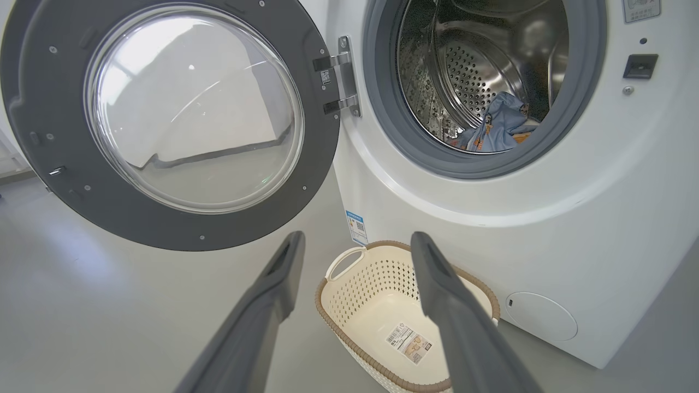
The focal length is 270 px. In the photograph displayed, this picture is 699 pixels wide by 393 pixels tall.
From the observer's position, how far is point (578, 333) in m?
0.376

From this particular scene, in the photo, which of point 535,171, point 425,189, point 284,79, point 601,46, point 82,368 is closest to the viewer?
point 601,46

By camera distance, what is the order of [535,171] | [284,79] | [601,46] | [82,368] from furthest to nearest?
1. [82,368]
2. [284,79]
3. [535,171]
4. [601,46]

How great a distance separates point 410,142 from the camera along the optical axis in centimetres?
46.1

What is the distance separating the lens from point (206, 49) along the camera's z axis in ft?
1.109

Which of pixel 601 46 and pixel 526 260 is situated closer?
pixel 601 46

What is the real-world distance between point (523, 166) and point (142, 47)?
499 millimetres

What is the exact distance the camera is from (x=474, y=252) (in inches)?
17.61

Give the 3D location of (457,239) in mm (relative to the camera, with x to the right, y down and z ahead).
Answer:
(189, 74, 460)

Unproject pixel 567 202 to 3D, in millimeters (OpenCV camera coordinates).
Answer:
(264, 7, 314)

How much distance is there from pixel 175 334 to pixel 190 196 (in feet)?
1.365

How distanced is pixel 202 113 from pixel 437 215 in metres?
0.402

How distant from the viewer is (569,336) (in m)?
0.390

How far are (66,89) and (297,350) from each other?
0.544m

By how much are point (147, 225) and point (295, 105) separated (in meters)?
0.289

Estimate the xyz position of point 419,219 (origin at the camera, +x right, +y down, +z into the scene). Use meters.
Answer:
(0.135, 0.043, 0.502)

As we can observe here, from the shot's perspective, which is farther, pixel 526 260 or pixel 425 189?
pixel 425 189

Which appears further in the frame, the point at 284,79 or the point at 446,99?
the point at 446,99

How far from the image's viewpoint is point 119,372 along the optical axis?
1.801 ft

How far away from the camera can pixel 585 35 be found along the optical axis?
23.8 cm

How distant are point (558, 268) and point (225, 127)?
0.507 meters

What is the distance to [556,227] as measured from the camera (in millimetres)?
330

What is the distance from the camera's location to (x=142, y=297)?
735 mm
